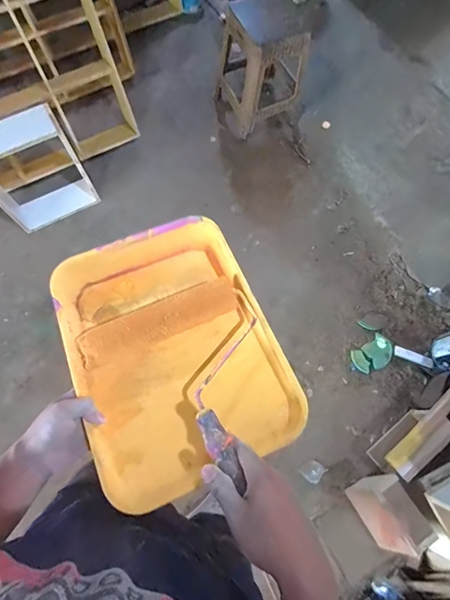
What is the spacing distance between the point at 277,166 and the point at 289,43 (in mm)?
532

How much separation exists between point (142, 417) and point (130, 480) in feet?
0.267

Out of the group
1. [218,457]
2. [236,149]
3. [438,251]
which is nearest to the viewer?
[218,457]

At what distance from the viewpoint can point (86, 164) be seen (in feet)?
6.236

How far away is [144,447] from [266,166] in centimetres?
168.4

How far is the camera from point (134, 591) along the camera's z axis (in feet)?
1.054

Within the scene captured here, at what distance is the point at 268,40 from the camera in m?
1.523

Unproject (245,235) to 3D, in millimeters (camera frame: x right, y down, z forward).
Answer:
(99, -310, 1731)

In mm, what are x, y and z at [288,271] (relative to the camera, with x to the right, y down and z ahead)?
(304, -134, 1709)

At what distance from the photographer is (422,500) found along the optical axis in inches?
44.47

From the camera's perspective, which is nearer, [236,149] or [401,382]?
[401,382]

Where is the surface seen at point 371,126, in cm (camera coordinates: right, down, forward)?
(82.0, -97.0, 200.0)

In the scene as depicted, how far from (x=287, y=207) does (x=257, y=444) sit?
145.3 cm

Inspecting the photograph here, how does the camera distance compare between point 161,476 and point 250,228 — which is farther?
point 250,228

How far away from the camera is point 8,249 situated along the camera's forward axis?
1.708 metres

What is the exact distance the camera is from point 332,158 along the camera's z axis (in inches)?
75.36

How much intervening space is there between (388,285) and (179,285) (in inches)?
53.51

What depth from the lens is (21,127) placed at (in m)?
1.372

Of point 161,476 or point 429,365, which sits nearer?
point 161,476

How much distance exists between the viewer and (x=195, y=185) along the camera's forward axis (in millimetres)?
1833

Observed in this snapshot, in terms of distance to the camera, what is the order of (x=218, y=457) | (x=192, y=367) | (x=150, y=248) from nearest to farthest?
(x=218, y=457) < (x=192, y=367) < (x=150, y=248)

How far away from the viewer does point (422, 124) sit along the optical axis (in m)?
1.967

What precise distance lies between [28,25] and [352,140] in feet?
5.687
